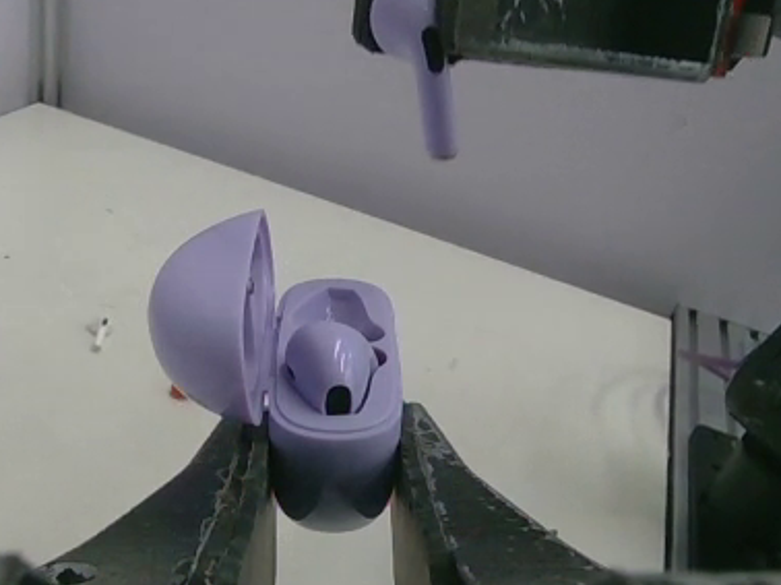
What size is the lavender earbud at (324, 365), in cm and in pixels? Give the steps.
Real size: about 1.3 cm
Opposite edges: (286, 353), (370, 381)
Size in pixels = sqrt((370 - 286)^2 + (381 - 353)^2) = 89 px
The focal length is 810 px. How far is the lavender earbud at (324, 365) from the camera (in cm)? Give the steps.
Depth = focal length * real size / size in pixels = 810 * 1.3 / 89 = 11.8 cm
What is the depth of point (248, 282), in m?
0.12
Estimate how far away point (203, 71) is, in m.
0.85
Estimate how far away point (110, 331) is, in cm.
57.1
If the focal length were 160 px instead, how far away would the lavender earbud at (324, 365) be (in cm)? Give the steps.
Depth = focal length * real size / size in pixels = 160 * 1.3 / 89 = 2.3 cm
